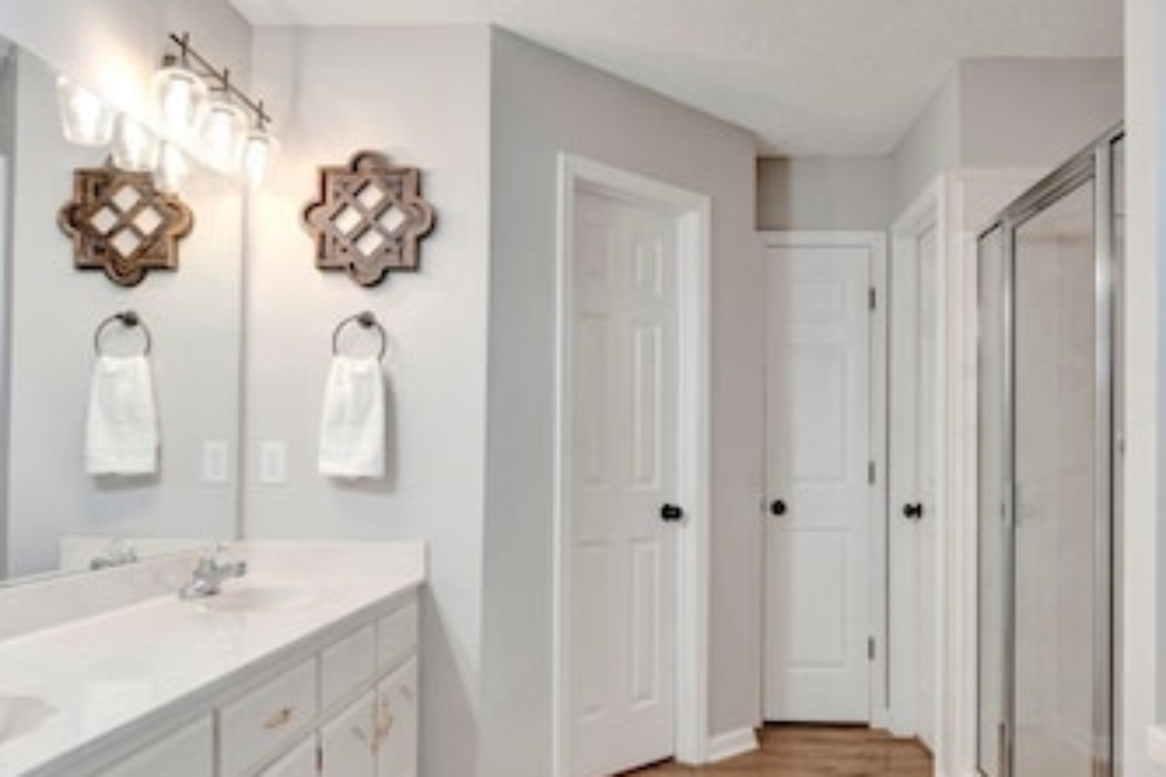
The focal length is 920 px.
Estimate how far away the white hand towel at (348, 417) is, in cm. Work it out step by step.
Opposite edges: (352, 355), (352, 480)
True size ≈ 34.8 cm
Size in pixels = 480 − 355 = 125 px
Depth = focal length × true size ÷ size in pixels = 920 × 34.8 ÷ 125 = 256.1 cm
